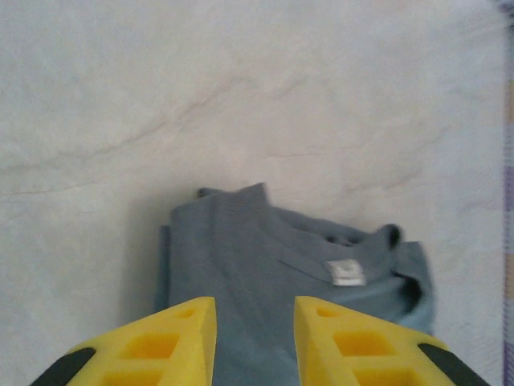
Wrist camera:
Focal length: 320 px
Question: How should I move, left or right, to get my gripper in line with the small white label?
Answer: Right.

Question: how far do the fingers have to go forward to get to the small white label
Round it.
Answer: 9 centimeters.

